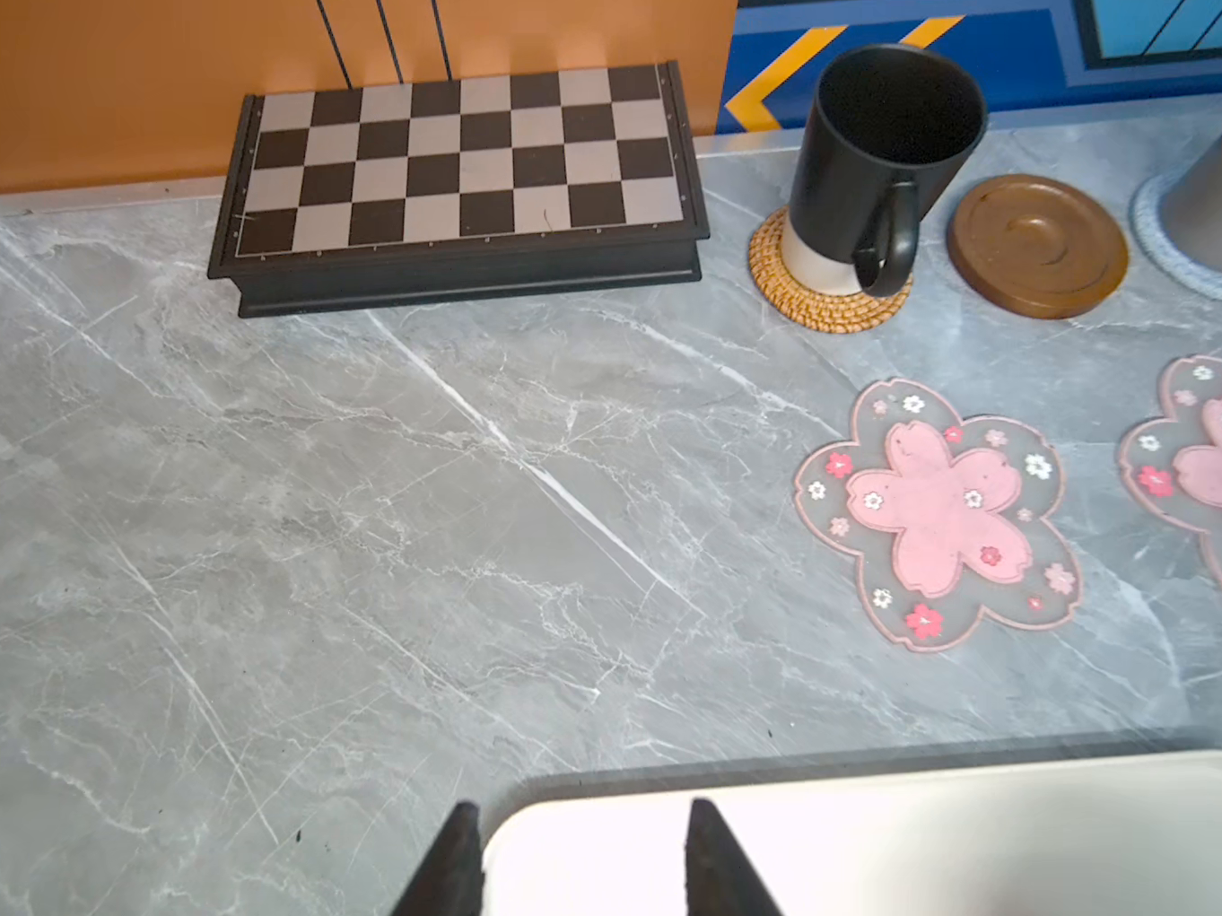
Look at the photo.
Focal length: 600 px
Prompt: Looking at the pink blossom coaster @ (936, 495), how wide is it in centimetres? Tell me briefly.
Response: Maybe 14.6 cm.

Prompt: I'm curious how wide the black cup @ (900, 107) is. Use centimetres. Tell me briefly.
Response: Something like 7.7 cm.

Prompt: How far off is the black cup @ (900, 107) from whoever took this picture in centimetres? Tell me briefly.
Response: I'd estimate 35.0 cm.

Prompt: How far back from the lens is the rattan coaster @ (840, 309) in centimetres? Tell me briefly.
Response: About 39.4 cm from the camera.

